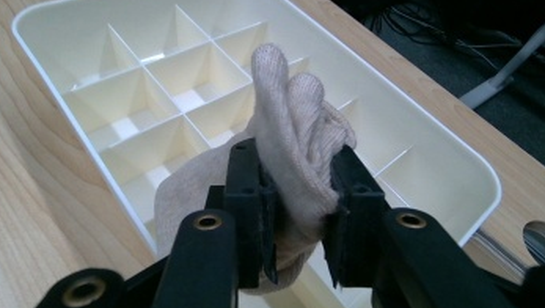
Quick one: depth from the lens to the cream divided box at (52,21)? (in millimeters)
That's 238 millimeters.
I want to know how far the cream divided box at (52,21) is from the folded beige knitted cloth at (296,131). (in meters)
~0.243 meters
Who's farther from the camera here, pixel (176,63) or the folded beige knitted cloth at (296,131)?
The farther one is pixel (176,63).
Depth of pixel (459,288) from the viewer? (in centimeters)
Roughly 5.4 centimeters from the viewpoint.
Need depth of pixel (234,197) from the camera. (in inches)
It's 2.8 inches away.
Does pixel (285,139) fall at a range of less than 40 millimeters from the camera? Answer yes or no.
No
